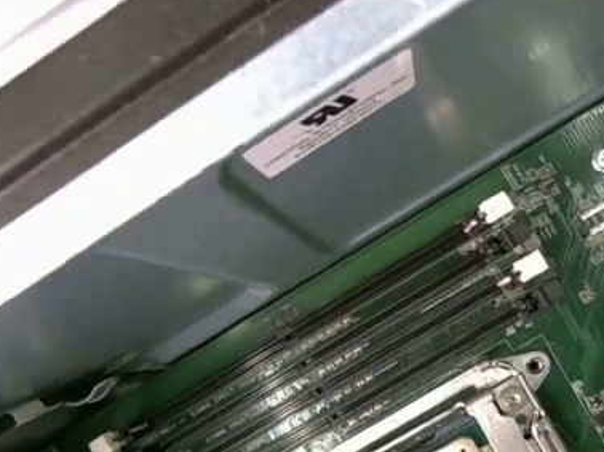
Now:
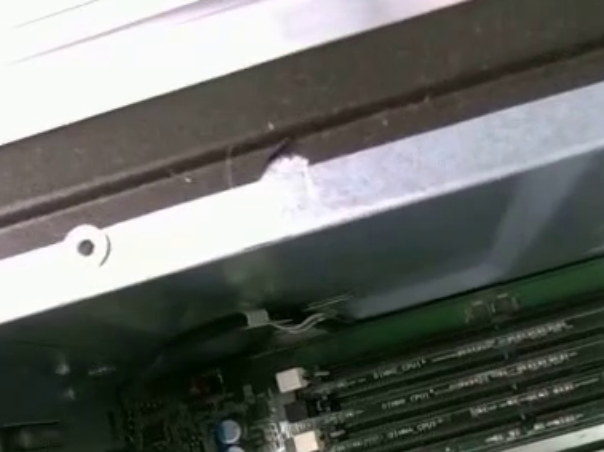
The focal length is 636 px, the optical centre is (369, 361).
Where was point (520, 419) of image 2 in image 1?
[331, 420]
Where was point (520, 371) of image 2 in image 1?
[321, 375]
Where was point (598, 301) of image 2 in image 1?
[375, 288]
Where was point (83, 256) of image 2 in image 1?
out of view
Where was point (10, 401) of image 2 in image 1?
out of view
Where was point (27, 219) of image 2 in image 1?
out of view
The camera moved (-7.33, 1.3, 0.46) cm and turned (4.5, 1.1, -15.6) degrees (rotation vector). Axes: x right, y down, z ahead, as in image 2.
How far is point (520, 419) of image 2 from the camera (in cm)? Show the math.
In image 1: (331, 420)
Lens distortion: small
With the camera's turn undone = (331, 420) rotated by (-4.5, -1.1, 15.6) degrees = (297, 456)
Shift in x = 297 - 520 = -223 px
Pixels from centre = 297 - 369 = -72 px
Depth = (focal length · move right - pixels from centre · move ahead) / shift = (636 · (-7.33) - (-72) · 0.46) / (-223) = (-4661.88 - (-33.12)) / (-223) = -4628.76 / (-223) = 20.8 cm
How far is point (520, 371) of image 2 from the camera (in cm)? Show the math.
In image 1: (321, 375)
Lens distortion: small
With the camera's turn undone = (321, 375) rotated by (-4.5, -1.1, 15.6) degrees = (300, 409)
Shift in x = 300 - 520 = -220 px
Pixels from centre = 300 - 369 = -69 px
Depth = (focal length · move right - pixels from centre · move ahead) / shift = (636 · (-7.33) - (-69) · 0.46) / (-220) = (-4661.88 - (-31.74)) / (-220) = -4630.14 / (-220) = 21.0 cm
